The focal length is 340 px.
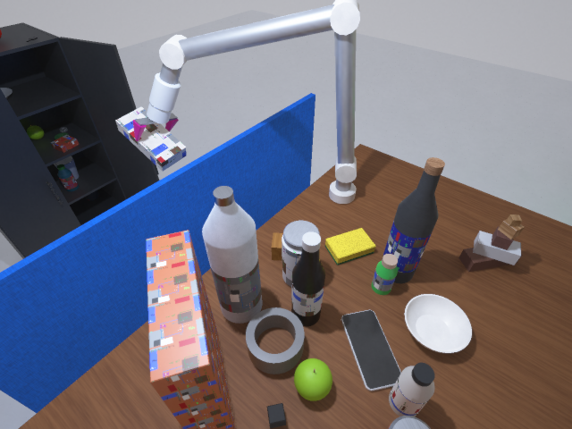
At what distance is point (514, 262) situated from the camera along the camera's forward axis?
0.76m

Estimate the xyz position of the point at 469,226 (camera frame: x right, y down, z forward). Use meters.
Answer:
(0.480, 0.032, 0.897)

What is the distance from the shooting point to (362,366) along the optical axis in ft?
2.06

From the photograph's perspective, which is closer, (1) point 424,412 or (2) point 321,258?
(1) point 424,412

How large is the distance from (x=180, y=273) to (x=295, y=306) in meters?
0.29

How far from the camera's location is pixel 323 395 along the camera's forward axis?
1.856ft

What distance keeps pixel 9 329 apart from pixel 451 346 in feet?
2.87

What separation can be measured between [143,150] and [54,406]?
59.4 cm

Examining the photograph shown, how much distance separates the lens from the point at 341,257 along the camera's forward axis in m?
0.79

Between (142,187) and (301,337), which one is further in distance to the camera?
(142,187)

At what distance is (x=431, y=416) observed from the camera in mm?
576

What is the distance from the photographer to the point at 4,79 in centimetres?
147.2

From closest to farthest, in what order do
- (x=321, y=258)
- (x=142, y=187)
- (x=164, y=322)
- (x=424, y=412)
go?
(x=164, y=322) → (x=424, y=412) → (x=321, y=258) → (x=142, y=187)

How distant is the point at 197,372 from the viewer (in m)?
0.35

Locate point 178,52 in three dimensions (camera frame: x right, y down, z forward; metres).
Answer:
(-0.236, -0.356, 0.754)

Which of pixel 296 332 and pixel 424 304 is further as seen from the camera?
pixel 424 304

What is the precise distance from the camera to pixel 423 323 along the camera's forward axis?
693 millimetres

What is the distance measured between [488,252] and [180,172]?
0.76 metres

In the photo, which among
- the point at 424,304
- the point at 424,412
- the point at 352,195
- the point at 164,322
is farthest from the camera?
the point at 352,195

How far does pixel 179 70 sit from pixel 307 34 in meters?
0.31

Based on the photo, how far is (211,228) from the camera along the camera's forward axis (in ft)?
1.76

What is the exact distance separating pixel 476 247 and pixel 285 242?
1.448 feet

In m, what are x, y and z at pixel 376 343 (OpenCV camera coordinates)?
(0.174, 0.248, 0.659)
